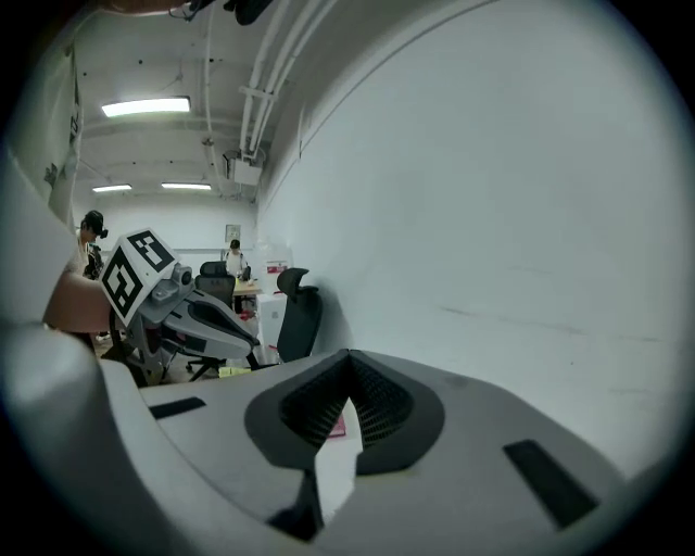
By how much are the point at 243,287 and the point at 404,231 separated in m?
2.570

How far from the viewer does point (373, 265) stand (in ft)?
1.970

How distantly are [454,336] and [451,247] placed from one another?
0.733 feet

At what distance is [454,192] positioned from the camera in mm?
342

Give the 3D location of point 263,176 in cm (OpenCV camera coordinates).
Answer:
(-212.7, -238.7, 342.2)

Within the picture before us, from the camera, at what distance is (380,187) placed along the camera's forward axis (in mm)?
547

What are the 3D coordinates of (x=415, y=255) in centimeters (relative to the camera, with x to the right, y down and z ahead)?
(18.9, -5.1, 45.2)

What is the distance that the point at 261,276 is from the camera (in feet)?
4.614

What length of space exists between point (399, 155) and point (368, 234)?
0.297 meters

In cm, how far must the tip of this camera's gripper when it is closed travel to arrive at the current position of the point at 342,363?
1.0

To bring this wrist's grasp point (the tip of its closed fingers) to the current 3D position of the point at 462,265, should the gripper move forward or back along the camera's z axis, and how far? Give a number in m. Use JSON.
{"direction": "forward", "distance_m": 0.238}

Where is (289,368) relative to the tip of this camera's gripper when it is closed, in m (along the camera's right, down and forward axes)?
(-0.025, -0.002, -0.030)

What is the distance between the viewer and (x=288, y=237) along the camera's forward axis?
156.3 centimetres

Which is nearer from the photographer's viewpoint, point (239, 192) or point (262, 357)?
point (262, 357)

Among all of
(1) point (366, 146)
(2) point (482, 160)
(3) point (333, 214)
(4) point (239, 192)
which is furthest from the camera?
(4) point (239, 192)

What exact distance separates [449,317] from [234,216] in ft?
20.956

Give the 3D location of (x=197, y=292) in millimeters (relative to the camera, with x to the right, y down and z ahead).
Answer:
(-213, 27, 179)

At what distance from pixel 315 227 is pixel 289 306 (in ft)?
1.788

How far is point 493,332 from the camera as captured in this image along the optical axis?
280 mm

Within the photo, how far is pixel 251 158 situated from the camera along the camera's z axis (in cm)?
212.3

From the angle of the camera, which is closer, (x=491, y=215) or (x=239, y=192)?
(x=491, y=215)

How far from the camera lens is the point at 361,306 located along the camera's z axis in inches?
26.17

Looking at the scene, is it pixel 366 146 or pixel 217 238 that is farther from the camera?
pixel 217 238

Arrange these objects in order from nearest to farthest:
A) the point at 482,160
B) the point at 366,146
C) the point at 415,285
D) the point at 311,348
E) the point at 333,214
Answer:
the point at 482,160, the point at 415,285, the point at 366,146, the point at 311,348, the point at 333,214

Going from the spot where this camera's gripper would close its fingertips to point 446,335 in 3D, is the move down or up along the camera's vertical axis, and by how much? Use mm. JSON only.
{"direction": "down", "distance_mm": 107}

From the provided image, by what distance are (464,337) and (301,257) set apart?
115.8cm

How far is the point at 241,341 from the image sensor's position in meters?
0.164
